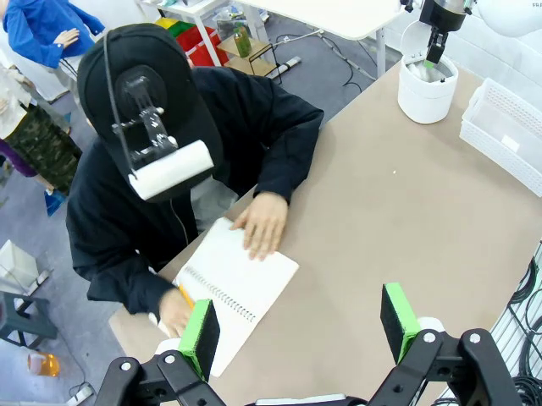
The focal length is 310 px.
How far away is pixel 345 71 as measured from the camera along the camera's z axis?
2.082m

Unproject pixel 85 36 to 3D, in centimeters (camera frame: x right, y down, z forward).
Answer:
(-94.0, -86.6, 118.7)

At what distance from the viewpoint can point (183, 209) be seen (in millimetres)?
734

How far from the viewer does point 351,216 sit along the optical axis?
621mm

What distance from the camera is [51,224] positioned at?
78.81 inches

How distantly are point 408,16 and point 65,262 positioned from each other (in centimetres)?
291.5

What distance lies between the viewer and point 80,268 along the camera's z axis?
23.13 inches

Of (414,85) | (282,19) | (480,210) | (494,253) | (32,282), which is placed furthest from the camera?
(282,19)

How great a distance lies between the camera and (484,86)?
0.612 m

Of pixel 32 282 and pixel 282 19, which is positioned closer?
pixel 32 282

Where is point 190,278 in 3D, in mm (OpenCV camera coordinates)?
(-169, 154, 631)

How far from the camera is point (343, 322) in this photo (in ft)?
1.741

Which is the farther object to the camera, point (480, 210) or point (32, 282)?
point (32, 282)

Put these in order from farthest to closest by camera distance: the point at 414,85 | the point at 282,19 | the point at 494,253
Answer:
the point at 282,19
the point at 414,85
the point at 494,253

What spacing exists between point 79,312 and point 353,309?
180.3cm

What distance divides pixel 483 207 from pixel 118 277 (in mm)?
803

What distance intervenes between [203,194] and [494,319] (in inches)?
28.72

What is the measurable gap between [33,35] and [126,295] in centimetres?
141.3

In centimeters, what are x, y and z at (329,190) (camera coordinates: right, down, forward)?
(12.8, -3.5, 65.9)

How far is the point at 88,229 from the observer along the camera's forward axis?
55.6 centimetres

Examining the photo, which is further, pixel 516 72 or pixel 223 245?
pixel 516 72

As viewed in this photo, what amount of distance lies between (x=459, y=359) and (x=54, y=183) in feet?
6.894

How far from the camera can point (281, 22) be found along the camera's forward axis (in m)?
2.567
